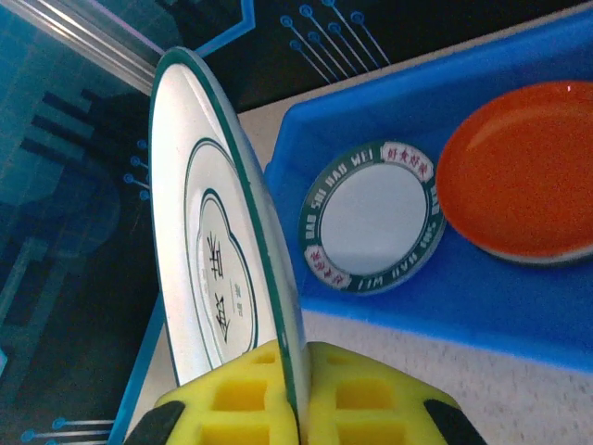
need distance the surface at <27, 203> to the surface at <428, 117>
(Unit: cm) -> 60.8 cm or so.
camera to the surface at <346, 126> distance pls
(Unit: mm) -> That's 444 mm.
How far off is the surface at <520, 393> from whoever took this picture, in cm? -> 28.1 cm from the camera.
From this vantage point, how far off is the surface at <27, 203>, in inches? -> Around 22.6 in.
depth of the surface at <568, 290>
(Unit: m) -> Estimated at 0.278 m.
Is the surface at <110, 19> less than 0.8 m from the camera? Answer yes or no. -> Yes.
